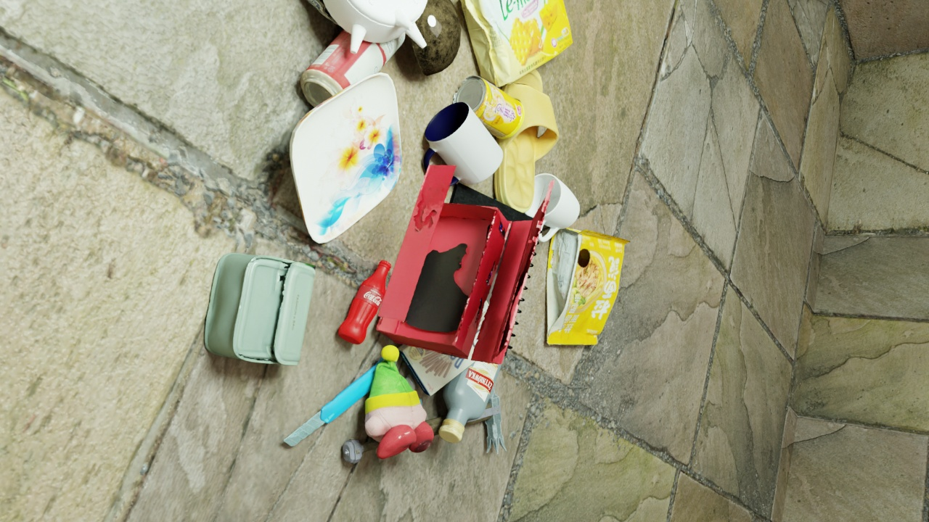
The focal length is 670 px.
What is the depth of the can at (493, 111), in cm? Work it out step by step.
Edge pixels: (458, 87), (520, 127)
Real size ≈ 11.5 cm
Size in the image = √((520 − 458)² + (127 − 87)²) = 74 px
Distance = focal length × real size ÷ size in the image = 670 × 11.5 ÷ 74 = 104.1 cm
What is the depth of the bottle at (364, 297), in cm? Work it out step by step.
Edge pixels: (387, 261), (347, 342)
Real size ≈ 12.1 cm
Size in the image = √((387 − 347)² + (342 − 261)²) = 90 px
Distance = focal length × real size ÷ size in the image = 670 × 12.1 ÷ 90 = 90.1 cm
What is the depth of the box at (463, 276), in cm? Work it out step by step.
Edge pixels: (450, 165), (396, 343)
Real size ≈ 24.3 cm
Size in the image = √((450 − 396)² + (343 − 165)²) = 186 px
Distance = focal length × real size ÷ size in the image = 670 × 24.3 ÷ 186 = 87.5 cm
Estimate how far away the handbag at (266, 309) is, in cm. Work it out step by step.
Edge pixels: (268, 256), (249, 362)
Real size ≈ 12.3 cm
Size in the image = √((268 − 249)² + (362 − 256)²) = 108 px
Distance = focal length × real size ÷ size in the image = 670 × 12.3 ÷ 108 = 76.3 cm
